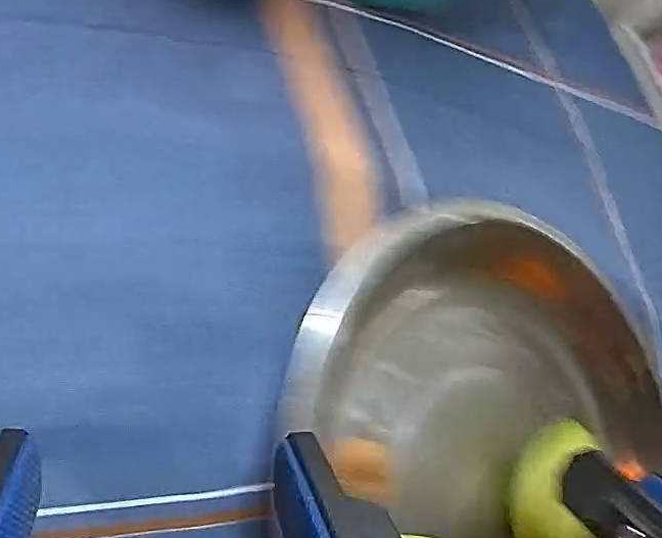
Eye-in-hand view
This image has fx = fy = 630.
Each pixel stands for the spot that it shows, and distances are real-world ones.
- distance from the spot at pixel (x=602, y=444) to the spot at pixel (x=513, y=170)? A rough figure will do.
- about 15 centimetres
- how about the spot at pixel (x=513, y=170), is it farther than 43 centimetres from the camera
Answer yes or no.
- no
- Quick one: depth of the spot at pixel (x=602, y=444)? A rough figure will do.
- about 29 centimetres
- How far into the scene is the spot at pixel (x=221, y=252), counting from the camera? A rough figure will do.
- about 21 centimetres
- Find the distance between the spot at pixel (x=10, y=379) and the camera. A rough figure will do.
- about 16 centimetres
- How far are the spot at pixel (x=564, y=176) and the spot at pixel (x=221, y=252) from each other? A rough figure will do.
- about 25 centimetres
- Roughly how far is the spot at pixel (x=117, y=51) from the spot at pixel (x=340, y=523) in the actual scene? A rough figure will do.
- about 20 centimetres
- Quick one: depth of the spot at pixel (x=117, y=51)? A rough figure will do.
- about 22 centimetres
